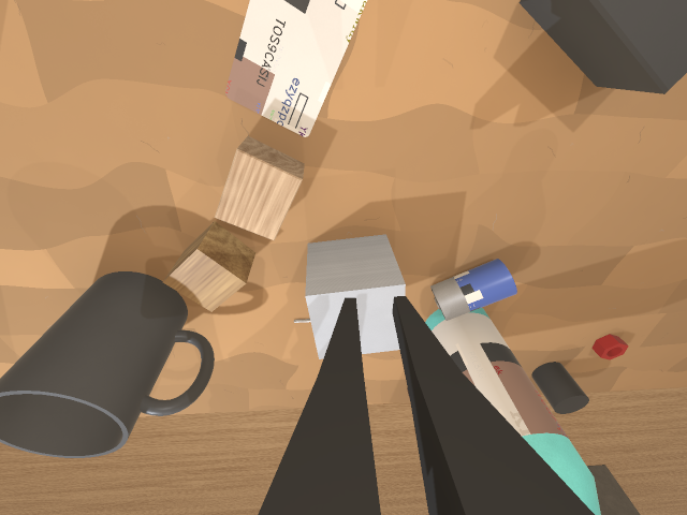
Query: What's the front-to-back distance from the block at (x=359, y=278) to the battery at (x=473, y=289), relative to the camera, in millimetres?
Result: That's about 47 millimeters.
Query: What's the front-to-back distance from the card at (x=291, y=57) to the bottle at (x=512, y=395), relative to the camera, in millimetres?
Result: That's about 41 millimeters.
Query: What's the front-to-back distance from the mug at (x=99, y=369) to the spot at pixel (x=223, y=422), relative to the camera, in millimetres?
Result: That's about 1464 millimeters.
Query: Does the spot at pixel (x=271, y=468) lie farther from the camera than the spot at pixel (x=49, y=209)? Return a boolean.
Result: true
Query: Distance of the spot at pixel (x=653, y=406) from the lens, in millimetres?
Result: The camera is 1905 millimeters from the spot at pixel (x=653, y=406).
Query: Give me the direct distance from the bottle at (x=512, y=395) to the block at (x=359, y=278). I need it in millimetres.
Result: 138 millimeters
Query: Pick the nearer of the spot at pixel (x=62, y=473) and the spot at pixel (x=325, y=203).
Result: Closer: the spot at pixel (x=325, y=203)
